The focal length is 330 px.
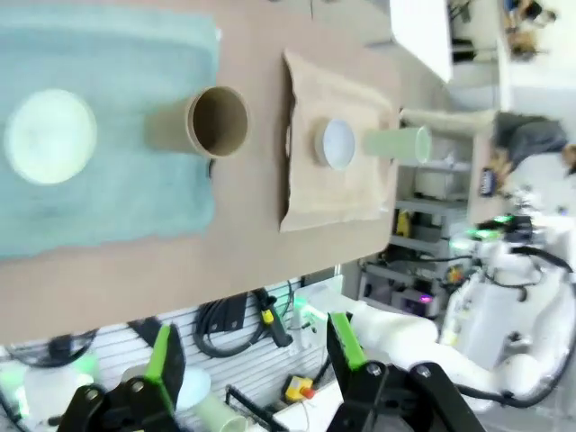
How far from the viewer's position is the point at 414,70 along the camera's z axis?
114.69 inches

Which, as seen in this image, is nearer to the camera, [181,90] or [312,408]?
[181,90]

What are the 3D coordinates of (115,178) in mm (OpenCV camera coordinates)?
(-238, -64, 427)

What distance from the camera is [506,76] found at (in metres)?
2.631

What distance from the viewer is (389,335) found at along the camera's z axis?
0.794 m

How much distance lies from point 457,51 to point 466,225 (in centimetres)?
251.7

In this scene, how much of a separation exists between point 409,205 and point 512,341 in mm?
1753

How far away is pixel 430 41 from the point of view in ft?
3.641

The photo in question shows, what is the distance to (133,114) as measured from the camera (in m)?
0.428

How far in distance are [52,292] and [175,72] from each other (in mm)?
381

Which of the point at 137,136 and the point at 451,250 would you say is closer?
the point at 137,136

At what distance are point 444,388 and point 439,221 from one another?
2.817m

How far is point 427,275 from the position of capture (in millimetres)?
2341

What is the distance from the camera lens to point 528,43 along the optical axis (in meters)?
2.543

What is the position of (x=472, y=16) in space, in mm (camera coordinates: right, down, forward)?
(2454, -2653, 3087)

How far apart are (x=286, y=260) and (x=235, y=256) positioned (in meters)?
0.141

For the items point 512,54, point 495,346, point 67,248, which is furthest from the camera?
point 512,54

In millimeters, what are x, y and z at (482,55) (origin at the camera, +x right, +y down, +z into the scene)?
(2473, -2056, 3097)

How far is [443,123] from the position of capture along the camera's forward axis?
8.010ft

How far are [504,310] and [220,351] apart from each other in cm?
211.5

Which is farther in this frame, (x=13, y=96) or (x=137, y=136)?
(x=137, y=136)

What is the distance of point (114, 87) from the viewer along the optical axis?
0.398 metres

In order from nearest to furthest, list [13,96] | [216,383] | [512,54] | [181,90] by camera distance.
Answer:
[13,96] → [181,90] → [216,383] → [512,54]
